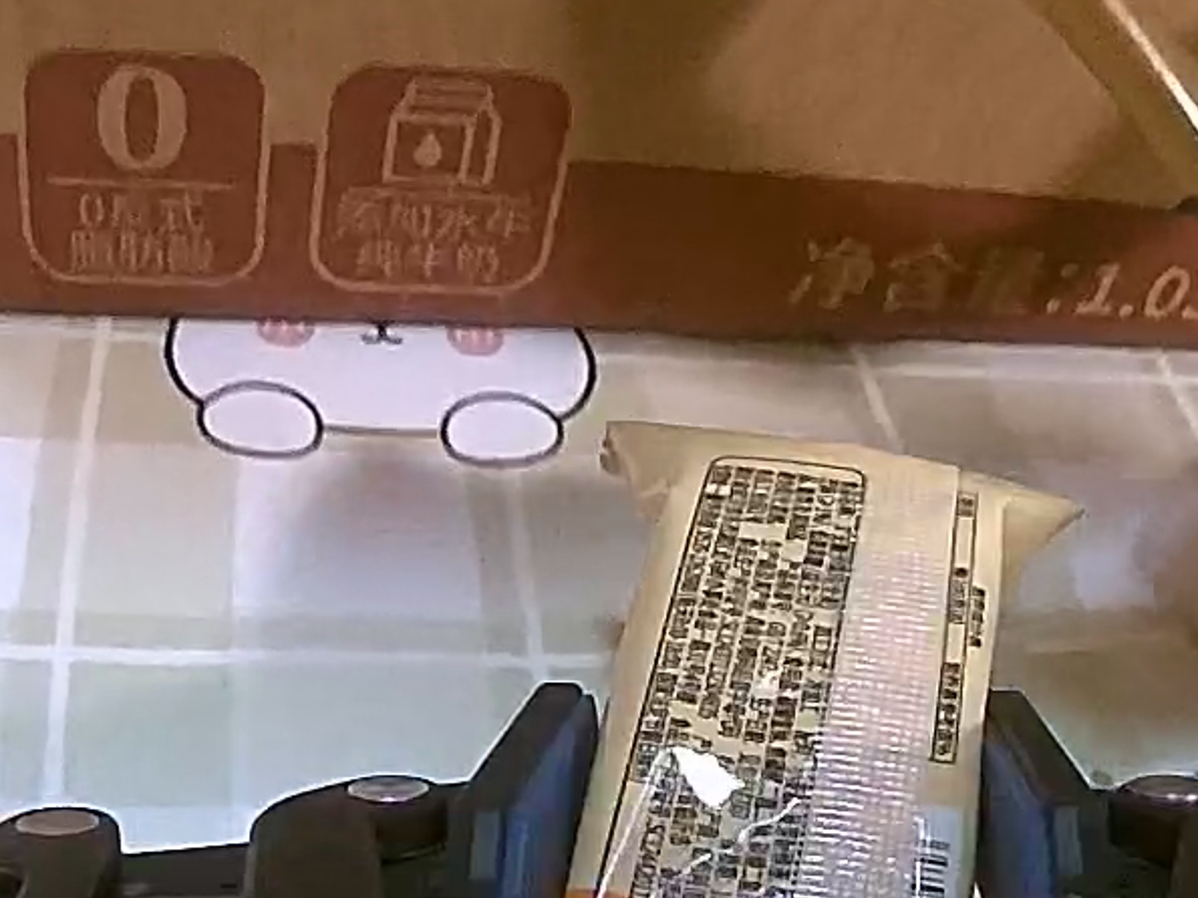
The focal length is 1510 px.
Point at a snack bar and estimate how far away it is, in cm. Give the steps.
Position in the image: (800, 719)
Edge pixels: (594, 781), (973, 823)
Span in the image = √((973 − 594)² + (823 − 781)²) = 381 px
Real span ≈ 3.2 cm
Distance from the camera = focal length × real span / span in the image = 1510 × 3.2 / 381 = 12.7 cm
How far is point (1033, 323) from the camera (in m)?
0.27
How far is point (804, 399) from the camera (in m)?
0.26
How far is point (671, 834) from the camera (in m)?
0.12
